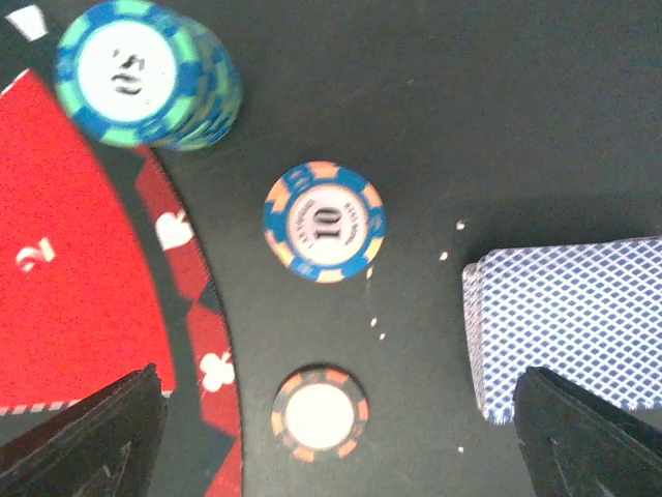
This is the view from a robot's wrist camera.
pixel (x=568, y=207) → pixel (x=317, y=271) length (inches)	4.1
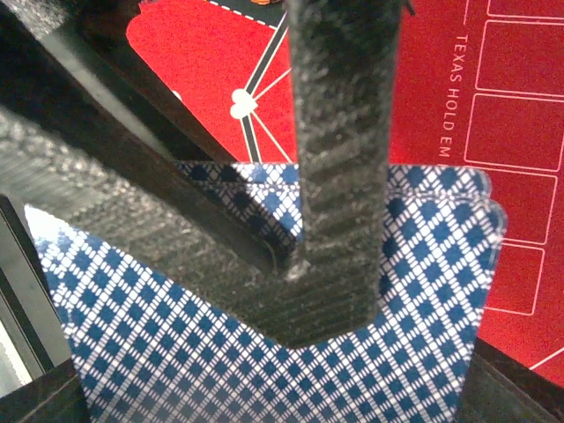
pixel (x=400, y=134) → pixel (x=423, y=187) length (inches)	5.7
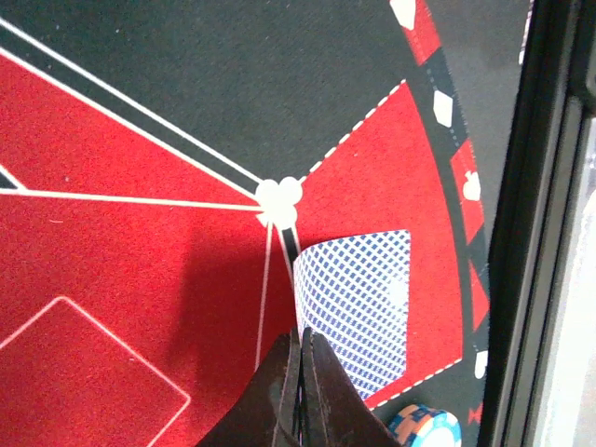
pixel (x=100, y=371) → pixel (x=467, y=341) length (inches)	6.5
